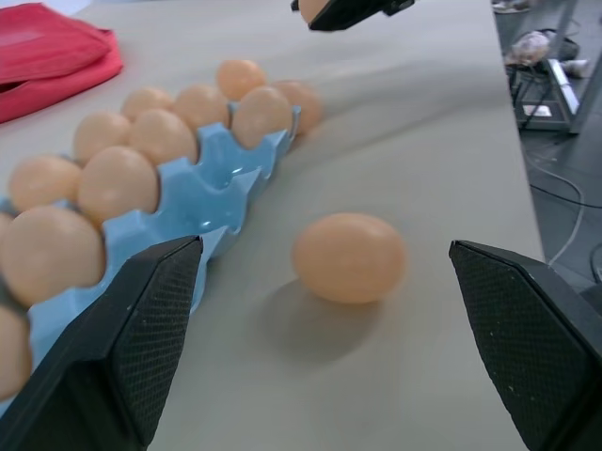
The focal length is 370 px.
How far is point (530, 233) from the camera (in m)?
0.190
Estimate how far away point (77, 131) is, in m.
0.229
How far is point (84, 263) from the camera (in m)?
0.164
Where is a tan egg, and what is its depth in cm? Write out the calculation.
Pixel: (264, 113)
Edge pixels: (232, 129), (287, 102)
Apparent size = √((287 − 232)² + (129 − 102)²) = 61 px
True size ≈ 4.1 cm
Depth = focal length × true size / apparent size = 370 × 4.1 / 61 = 24.9 cm
